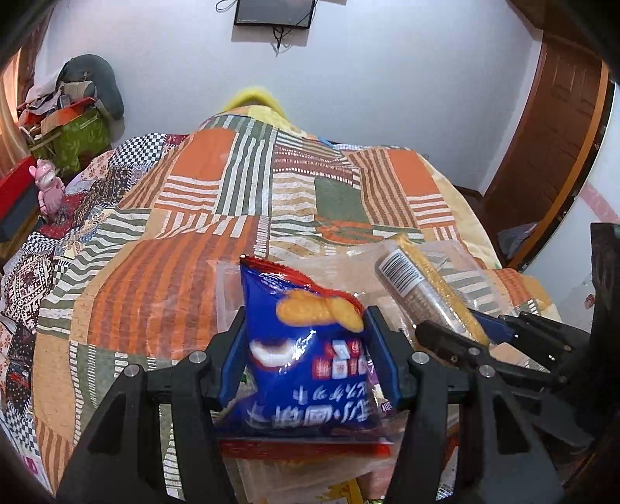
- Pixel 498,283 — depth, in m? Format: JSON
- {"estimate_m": 0.278}
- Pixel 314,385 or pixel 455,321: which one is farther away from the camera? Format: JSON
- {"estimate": "pixel 455,321"}
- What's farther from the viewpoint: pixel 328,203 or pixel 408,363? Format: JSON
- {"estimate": "pixel 328,203"}
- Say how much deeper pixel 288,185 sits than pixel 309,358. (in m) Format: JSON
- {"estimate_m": 0.350}
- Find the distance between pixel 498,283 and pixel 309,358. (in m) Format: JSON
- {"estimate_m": 0.343}
